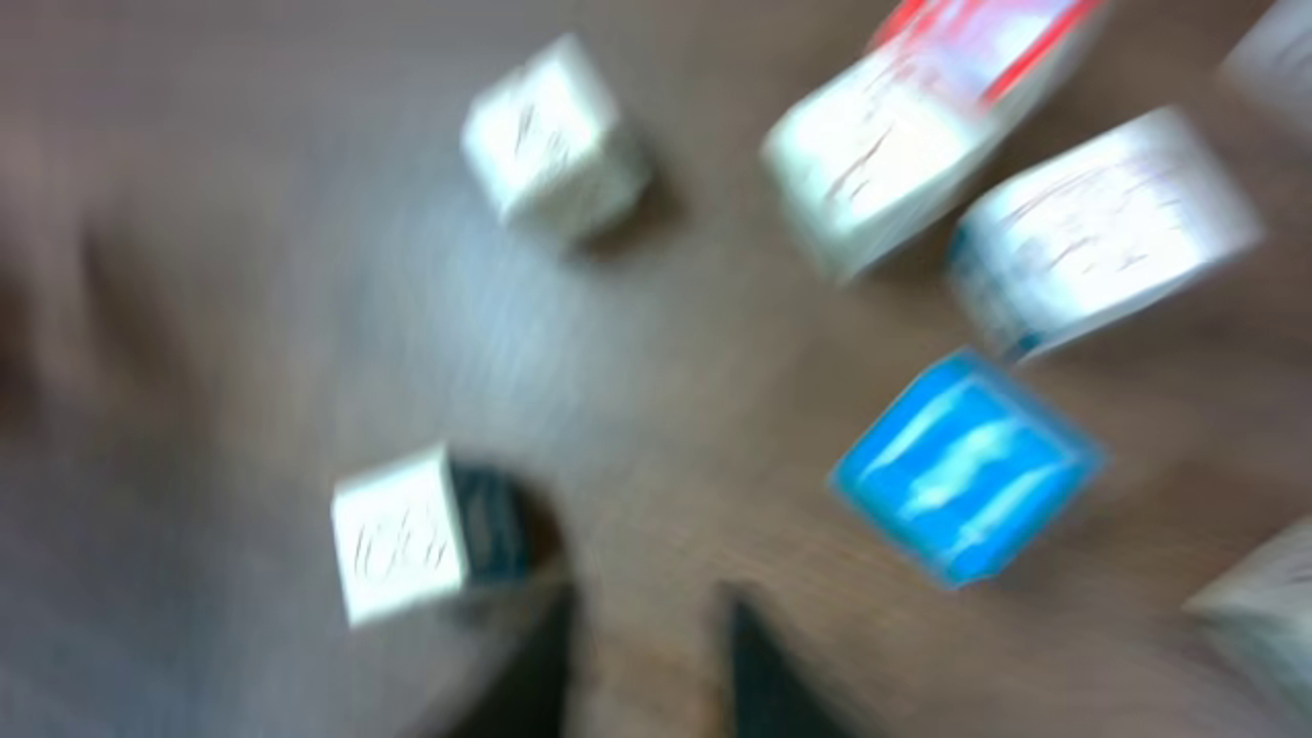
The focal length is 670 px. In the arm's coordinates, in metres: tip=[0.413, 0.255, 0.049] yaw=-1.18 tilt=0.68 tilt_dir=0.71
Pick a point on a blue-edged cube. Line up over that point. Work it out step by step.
Blue-edged cube: pixel (968, 464)
Going straight down, the gripper lands at: (715, 573)
Error right in the picture ≈ 0.050 m
Error up in the picture ≈ 0.023 m
Picture right, in the arm's axes = (cos(yaw), sin(yaw)) = (cos(-1.18), sin(-1.18)) = (0.381, -0.925)
Picture up, in the arm's axes = (-sin(yaw), cos(yaw)) = (0.925, 0.381)
Move = error right × picture right + error up × picture up = 0.050 × (0.381, -0.925) + 0.023 × (0.925, 0.381) = (0.040, -0.037) m
Goal = tip + move = (0.413, 0.255) + (0.040, -0.037) = (0.453, 0.218) m
Length of the move = √(0.040² + (-0.037)²) = 0.054 m
Lined up before the move (within 0.02 m)? 0.054 ≥ 0.02, so no
